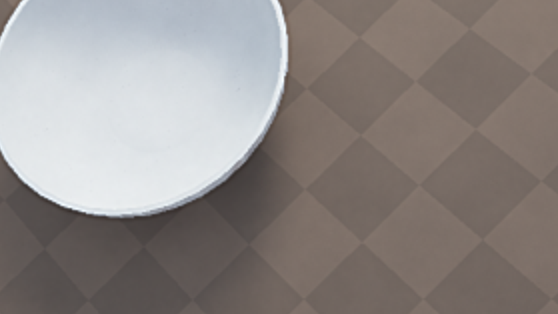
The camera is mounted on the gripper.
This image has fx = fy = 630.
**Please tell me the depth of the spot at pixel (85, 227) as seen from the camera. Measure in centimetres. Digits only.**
37.8

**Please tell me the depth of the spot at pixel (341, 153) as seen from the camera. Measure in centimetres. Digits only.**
36.8

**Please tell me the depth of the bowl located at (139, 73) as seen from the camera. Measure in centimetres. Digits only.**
40.7

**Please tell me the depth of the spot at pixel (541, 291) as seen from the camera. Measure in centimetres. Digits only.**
32.0

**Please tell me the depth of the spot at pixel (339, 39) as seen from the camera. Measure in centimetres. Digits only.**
39.5

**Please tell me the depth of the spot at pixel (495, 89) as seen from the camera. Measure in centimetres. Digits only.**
36.6

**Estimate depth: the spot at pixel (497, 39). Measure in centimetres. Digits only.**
37.7

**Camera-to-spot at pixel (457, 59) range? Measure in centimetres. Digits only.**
37.7

